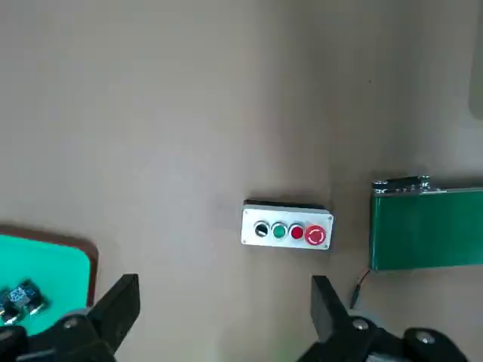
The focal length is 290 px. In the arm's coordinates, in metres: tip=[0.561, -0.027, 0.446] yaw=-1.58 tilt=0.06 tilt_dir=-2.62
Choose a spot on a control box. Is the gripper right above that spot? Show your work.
Control box: at (287, 227)
Spot straight below the gripper: (235, 170)
Error right in the picture ≈ 0.097 m
Error up in the picture ≈ -0.099 m
Picture right, in the arm's axes = (cos(yaw), sin(yaw)) = (cos(-1.58), sin(-1.58)) = (-0.009, -1.000)
Picture up, in the arm's axes = (-sin(yaw), cos(yaw)) = (1.000, -0.009)
Move = error right · picture right + error up · picture up = 0.097 · (-0.009, -1.000) + (-0.099) · (1.000, -0.009) = (-0.100, -0.096) m
New position = tip + move = (0.561, -0.027) + (-0.100, -0.096) = (0.461, -0.123) m
Length of the move = √((-0.100)² + (-0.096)²) = 0.139 m
Lined up (within 0.02 m)? 0.139 ≥ 0.02, so no
